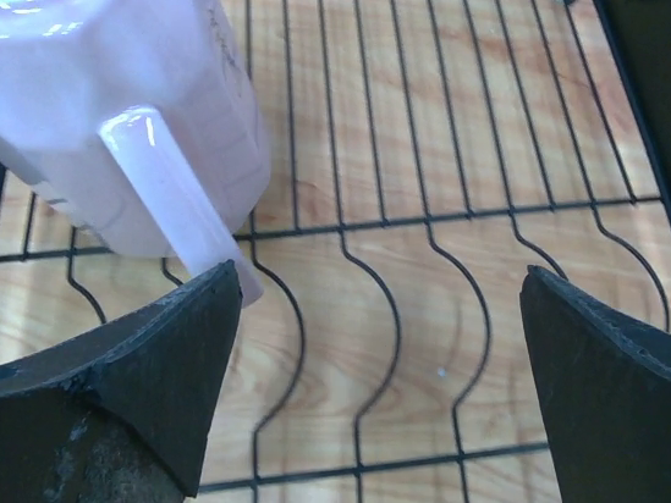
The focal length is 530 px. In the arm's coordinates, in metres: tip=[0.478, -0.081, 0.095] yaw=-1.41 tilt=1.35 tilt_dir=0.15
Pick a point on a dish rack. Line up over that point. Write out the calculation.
Dish rack: at (432, 27)
Spot straight below the gripper: (377, 339)
Gap right in the image ~ 0.028 m
Gap up in the image ~ 0.169 m
Image right, in the arm's axes = (cos(yaw), sin(yaw)) = (cos(-1.41), sin(-1.41)) = (0.160, -0.987)
Image up, in the arm's axes = (-sin(yaw), cos(yaw)) = (0.987, 0.160)
Move = gap right * image right + gap up * image up = 0.028 * (0.160, -0.987) + 0.169 * (0.987, 0.160) = (0.171, -0.001) m
Target = tip + move = (0.478, -0.081) + (0.171, -0.001) = (0.649, -0.082) m
Distance to move = sqrt(0.171**2 + (-0.001)**2) = 0.171 m
Lined up already (within 0.02 m)? 0.171 >= 0.02, so no
